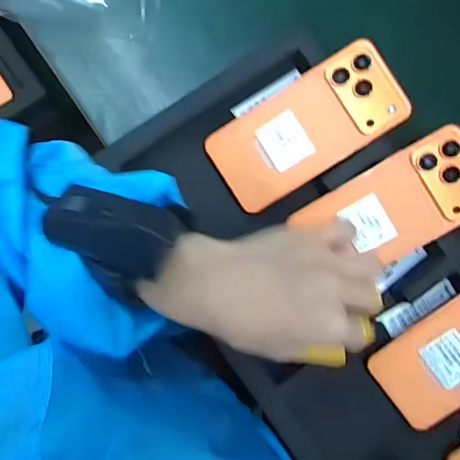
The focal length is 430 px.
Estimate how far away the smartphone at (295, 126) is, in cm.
36.1
